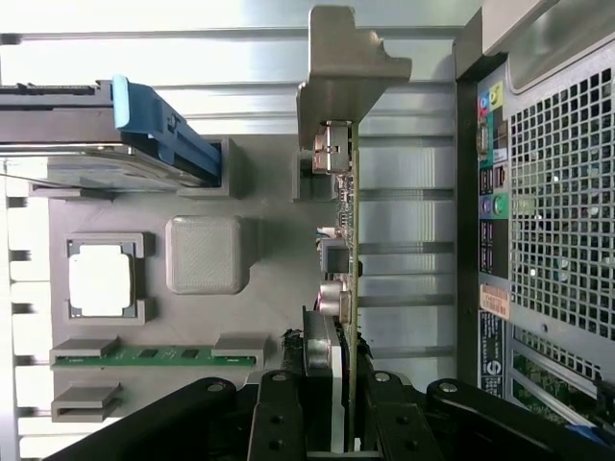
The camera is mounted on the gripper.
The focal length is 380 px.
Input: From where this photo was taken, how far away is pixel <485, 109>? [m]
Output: around 0.250 metres
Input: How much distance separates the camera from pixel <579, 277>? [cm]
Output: around 16.9 centimetres
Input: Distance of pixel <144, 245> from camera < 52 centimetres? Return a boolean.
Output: true
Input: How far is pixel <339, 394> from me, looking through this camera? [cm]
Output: around 11.6 centimetres
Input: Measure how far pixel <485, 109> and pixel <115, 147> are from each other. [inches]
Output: around 8.9 inches
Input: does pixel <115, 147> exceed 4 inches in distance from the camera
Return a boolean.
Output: true
